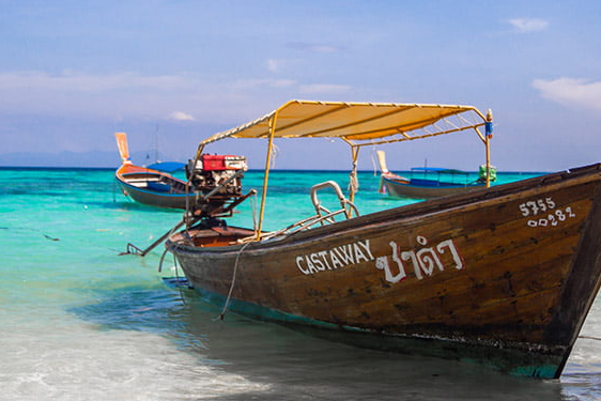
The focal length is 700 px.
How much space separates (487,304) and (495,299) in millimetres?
85

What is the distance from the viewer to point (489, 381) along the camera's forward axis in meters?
4.96

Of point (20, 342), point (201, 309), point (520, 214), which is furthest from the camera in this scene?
point (201, 309)

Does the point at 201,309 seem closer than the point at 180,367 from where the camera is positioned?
No

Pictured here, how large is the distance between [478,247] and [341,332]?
1.78 meters

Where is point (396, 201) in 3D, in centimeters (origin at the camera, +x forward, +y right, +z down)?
(3325, 459, 6)

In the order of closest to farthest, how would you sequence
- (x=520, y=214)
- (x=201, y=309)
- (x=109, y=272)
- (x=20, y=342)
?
1. (x=520, y=214)
2. (x=20, y=342)
3. (x=201, y=309)
4. (x=109, y=272)

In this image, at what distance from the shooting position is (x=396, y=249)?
4.91m

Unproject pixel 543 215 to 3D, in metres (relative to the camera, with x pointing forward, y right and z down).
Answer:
(4.26, 1.52, 0.10)

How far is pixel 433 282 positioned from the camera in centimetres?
489

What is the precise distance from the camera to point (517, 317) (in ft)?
15.4

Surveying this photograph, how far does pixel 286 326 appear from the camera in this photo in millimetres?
6718

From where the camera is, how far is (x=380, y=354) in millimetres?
5816

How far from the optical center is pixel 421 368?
17.7 feet

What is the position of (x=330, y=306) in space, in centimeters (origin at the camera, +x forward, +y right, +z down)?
(574, 26, 85)

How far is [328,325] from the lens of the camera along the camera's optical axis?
5.94 m

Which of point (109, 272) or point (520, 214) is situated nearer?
point (520, 214)

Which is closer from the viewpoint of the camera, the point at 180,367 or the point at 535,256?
the point at 535,256

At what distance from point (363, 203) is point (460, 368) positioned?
2625 cm

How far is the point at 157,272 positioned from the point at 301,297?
6281 mm

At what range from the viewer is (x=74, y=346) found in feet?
22.1

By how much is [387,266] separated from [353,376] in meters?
0.94

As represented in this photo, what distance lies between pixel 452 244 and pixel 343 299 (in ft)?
4.13
